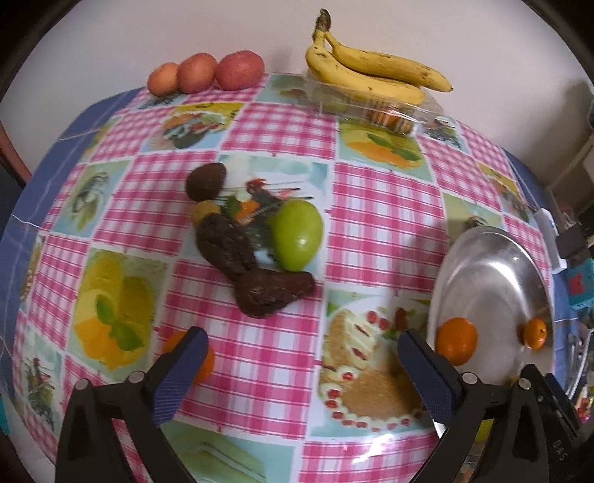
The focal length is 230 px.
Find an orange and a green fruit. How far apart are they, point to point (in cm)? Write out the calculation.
Orange: at (456, 339), depth ≈ 13.4 cm
Green fruit: at (297, 225), depth ≈ 15.4 cm
Difference across the image ≈ 14.5 cm
Depth difference = 15.4 − 13.4 = 2.0 cm
Total distance = √(difference across the image² + depth difference²) = √(14.5² + 2.0²) = 14.6 cm
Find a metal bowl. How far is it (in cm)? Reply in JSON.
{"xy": [489, 282], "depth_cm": 18.5}
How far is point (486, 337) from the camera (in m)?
0.164
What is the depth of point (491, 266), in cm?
18.9
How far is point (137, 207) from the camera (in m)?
0.188
